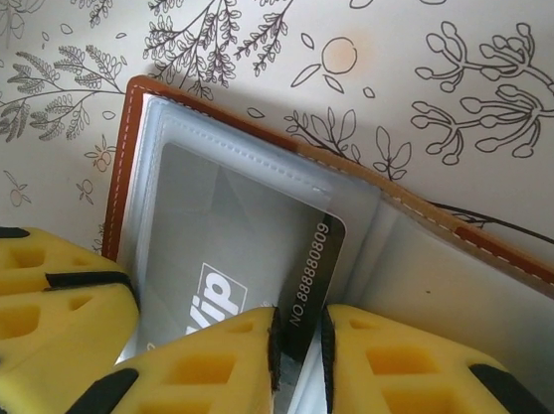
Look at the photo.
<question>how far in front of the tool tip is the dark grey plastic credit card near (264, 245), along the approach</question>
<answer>1.0 centimeters</answer>
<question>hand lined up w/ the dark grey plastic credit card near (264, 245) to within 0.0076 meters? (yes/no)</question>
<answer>no</answer>
